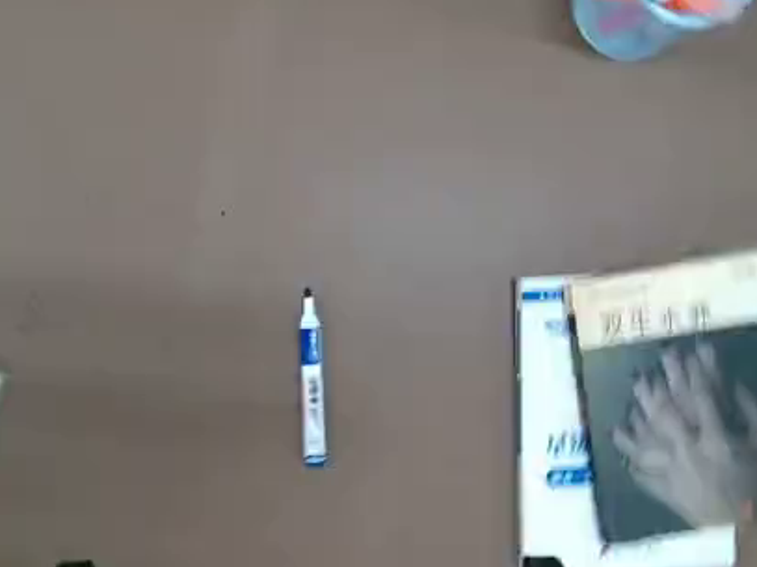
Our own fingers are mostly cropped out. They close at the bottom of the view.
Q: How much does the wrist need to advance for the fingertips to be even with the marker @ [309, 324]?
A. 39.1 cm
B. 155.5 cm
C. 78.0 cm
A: A.
